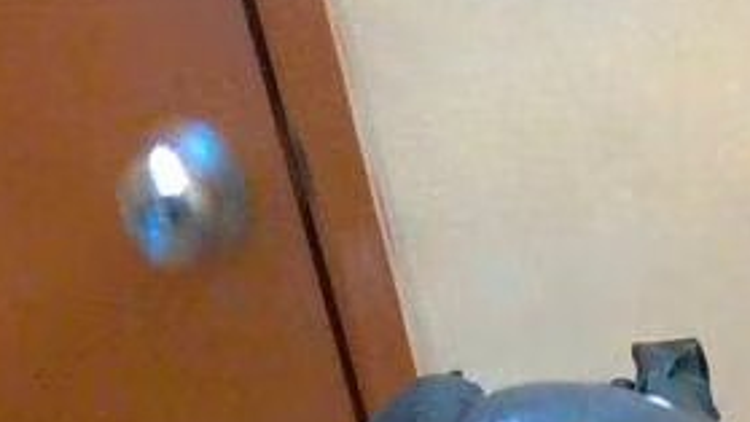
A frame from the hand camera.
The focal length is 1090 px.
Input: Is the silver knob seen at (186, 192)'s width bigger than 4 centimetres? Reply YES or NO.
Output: YES
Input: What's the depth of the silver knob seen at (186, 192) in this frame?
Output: 56.3 centimetres or so.
